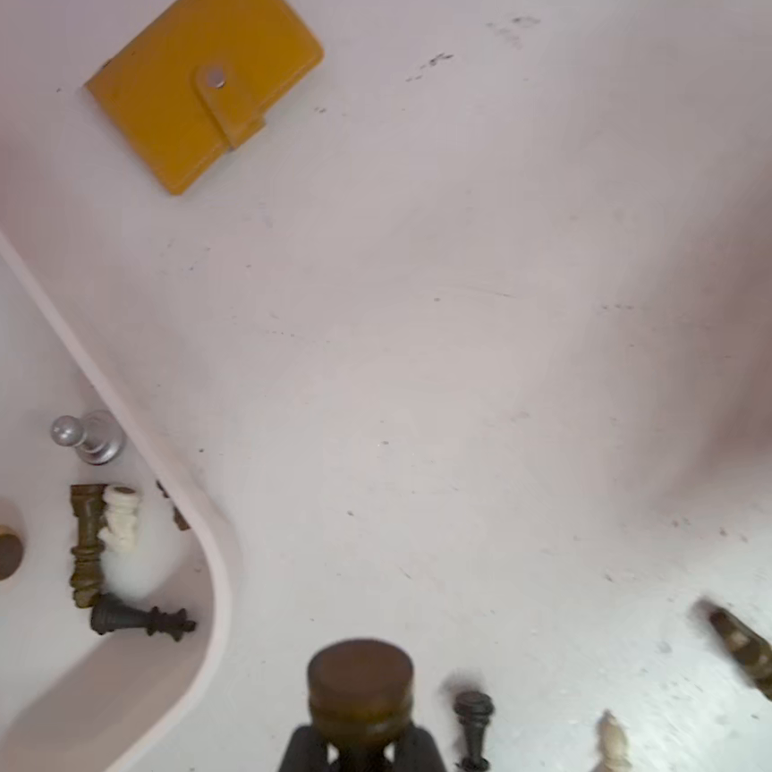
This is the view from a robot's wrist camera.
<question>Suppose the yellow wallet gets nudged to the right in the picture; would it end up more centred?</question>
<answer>yes</answer>
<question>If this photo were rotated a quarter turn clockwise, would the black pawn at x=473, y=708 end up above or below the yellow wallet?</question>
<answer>below</answer>
